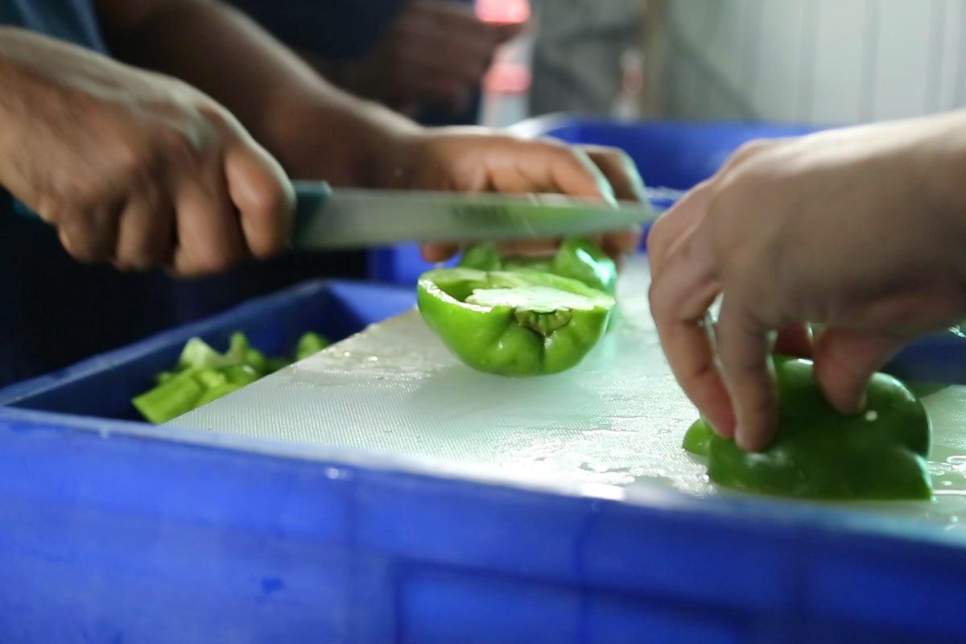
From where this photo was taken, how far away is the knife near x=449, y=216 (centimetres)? Approx. 68.9 cm.
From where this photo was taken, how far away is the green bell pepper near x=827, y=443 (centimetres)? Approx. 52.7 cm.
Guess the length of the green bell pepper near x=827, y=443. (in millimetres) Approx. 90 mm.
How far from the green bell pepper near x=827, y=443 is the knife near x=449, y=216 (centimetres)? Approx. 23.5 cm.
